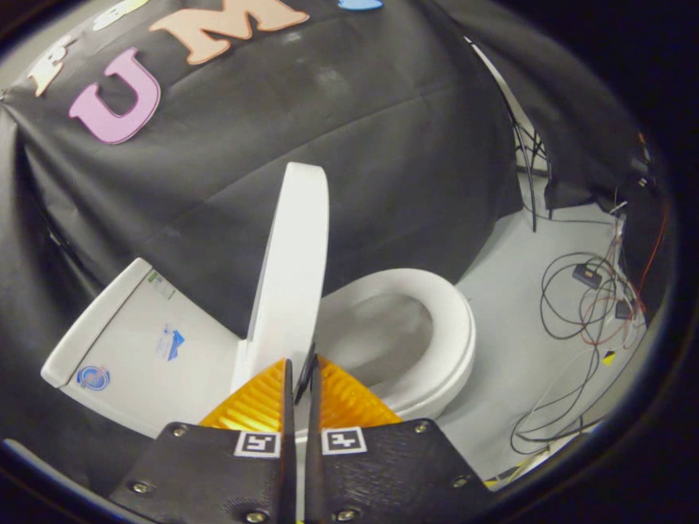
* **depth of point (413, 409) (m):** 0.300
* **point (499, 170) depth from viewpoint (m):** 0.787
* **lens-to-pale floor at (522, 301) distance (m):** 0.726
